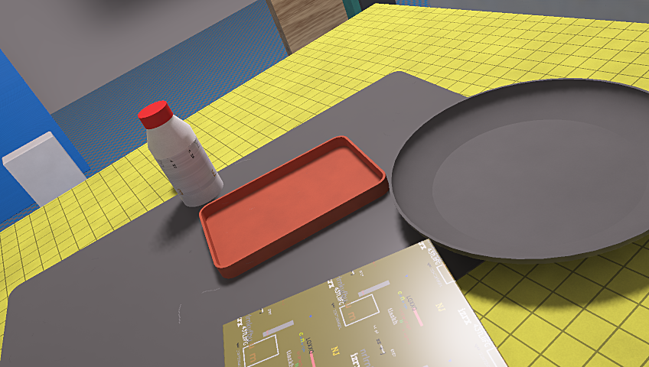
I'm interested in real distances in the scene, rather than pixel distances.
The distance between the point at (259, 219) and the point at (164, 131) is 12.5 centimetres.
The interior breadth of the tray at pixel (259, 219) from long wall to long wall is 10.0 centimetres.
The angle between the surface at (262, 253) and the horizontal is 89°.
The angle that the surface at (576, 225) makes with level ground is 0°.
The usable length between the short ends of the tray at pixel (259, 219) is 15.9 centimetres.
